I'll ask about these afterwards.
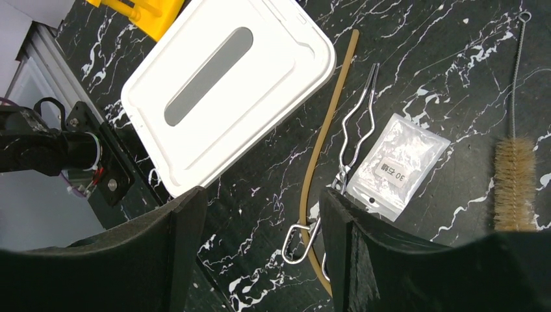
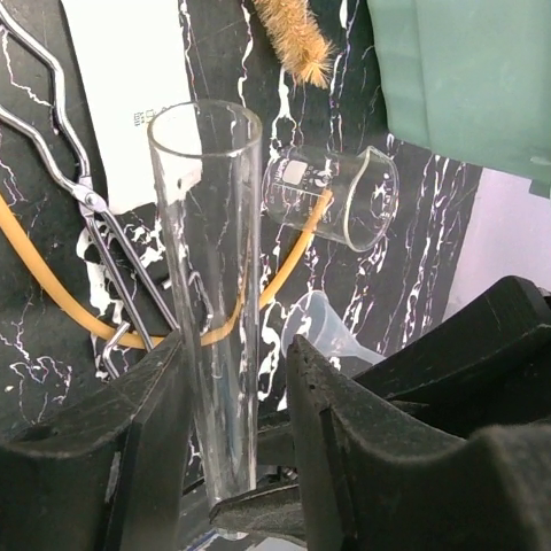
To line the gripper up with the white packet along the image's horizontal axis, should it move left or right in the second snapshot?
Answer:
left
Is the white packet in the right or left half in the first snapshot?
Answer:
right
